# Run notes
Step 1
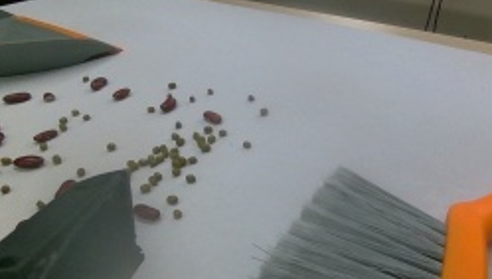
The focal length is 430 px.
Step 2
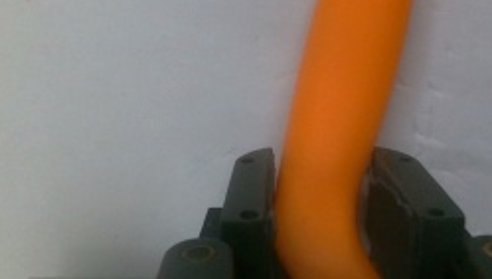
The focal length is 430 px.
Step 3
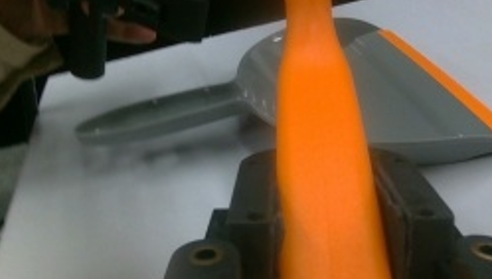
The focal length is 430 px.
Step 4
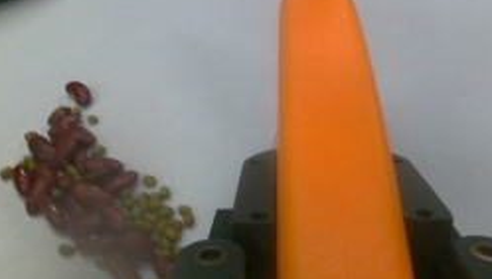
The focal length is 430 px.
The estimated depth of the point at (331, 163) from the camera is 3.3 in.
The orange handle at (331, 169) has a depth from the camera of 3.2 in.
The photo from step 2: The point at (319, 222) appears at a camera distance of 3.3 in.
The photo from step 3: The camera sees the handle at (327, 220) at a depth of 3.2 in.
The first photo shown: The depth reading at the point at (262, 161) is 9.7 in.
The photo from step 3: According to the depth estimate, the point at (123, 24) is 11.5 in from the camera.
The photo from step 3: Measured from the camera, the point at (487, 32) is 13.7 in away.
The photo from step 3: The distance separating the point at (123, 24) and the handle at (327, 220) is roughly 9.8 in.
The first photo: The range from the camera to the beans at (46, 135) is 11.0 in.
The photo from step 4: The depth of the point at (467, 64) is 7.9 in.
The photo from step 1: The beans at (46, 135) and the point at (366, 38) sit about 12.0 in from each other.
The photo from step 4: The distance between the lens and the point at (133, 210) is 6.3 in.
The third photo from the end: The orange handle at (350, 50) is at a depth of 3.5 in.
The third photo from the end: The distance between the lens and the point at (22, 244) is 4.6 in.
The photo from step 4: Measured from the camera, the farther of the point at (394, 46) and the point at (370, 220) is the point at (394, 46).
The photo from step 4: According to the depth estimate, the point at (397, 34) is 8.6 in from the camera.
